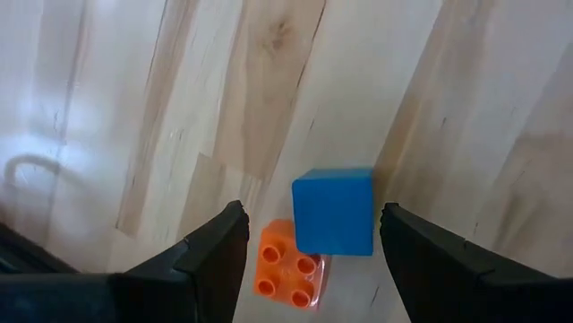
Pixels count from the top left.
Input: Depth of the small orange studded block @ [289, 273] from the viewer?
Output: 12.9 cm.
Input: Which is the far one, the surface at [63, 127] or the blue cube @ [332, 211]?
Output: The surface at [63, 127].
Input: which one is more distant the surface at [372, 155] or the surface at [170, 126]
Output: The surface at [170, 126].
Input: What distance is the surface at [91, 74] from the camera at?
Output: 17.4 cm.
Input: Camera distance of the surface at [447, 287]?
Output: 6.7 cm.
Input: How far away from the viewer does the surface at [89, 75] sit?
Output: 17.4 cm.
Input: How long would a straight line from the surface at [372, 155] to the surface at [447, 287] be?
Output: 7.2 cm.
